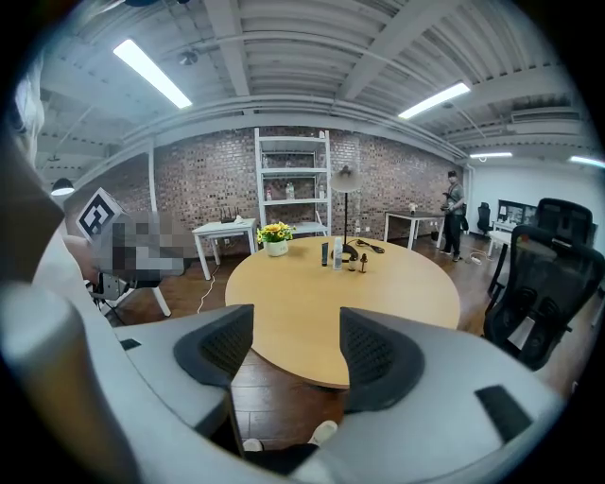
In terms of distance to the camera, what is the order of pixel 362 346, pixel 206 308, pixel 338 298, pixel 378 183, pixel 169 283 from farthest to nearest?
pixel 378 183, pixel 169 283, pixel 206 308, pixel 338 298, pixel 362 346

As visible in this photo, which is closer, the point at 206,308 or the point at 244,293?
the point at 244,293

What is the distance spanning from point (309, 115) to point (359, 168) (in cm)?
141.0

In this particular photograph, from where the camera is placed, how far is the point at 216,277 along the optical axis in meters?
1.973

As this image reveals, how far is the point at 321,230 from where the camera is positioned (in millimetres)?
2126

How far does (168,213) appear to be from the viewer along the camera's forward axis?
7.256 ft

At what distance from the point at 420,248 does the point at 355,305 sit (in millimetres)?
3317

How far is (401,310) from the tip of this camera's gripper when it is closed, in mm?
419

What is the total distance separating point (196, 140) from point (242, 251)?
2324mm

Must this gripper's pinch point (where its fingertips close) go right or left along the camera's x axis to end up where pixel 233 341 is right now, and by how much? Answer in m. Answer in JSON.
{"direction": "left", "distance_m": 0.032}

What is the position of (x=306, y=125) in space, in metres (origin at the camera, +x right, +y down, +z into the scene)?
(0.143, -2.053, 2.220)

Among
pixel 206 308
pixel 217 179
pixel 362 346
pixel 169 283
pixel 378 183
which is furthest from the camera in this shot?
pixel 378 183

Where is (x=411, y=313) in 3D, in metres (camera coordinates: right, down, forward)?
(0.327, 0.222, 0.320)

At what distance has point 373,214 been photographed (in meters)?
2.857

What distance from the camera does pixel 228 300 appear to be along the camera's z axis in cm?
43.8

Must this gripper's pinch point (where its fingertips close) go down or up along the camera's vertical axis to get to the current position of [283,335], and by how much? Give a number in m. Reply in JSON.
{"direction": "down", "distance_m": 0.190}

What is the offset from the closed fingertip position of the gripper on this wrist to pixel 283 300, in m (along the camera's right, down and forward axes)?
(-0.045, 0.154, 0.336)

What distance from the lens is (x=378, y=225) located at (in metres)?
2.939

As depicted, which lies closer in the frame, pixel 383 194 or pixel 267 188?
pixel 267 188

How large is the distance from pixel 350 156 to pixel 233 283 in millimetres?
2932

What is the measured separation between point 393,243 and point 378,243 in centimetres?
262.9

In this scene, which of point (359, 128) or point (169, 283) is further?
point (359, 128)

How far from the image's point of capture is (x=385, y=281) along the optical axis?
0.492 metres

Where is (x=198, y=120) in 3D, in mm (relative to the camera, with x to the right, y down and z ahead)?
(-1866, -2158, 1848)

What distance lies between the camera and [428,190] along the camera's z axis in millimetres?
2955

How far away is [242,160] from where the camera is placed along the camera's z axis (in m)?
2.243

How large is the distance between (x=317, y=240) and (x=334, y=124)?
2574 millimetres
